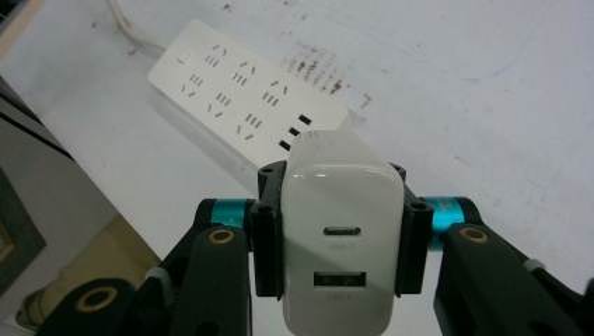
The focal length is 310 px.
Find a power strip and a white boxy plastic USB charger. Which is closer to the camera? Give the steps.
Power strip: pixel (250, 101), depth ≈ 28.2 cm
White boxy plastic USB charger: pixel (343, 188), depth ≈ 7.4 cm
Comparison: 7.4 < 28.2
Answer: white boxy plastic USB charger
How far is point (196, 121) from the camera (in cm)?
32.8
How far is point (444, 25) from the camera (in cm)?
28.0
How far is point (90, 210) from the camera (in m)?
1.226
